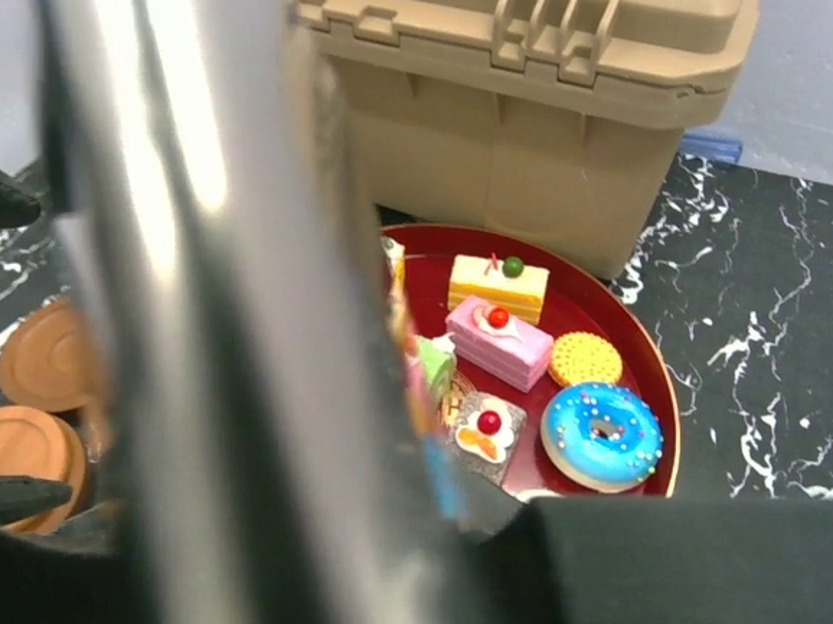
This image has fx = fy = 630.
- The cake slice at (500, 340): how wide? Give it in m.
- approx. 0.040 meters
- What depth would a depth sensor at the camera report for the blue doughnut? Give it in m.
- approx. 0.365 meters
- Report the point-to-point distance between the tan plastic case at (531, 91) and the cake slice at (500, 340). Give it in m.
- approx. 0.149 meters
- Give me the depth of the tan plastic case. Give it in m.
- approx. 0.355 meters
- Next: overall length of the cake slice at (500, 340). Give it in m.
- approx. 0.070 meters
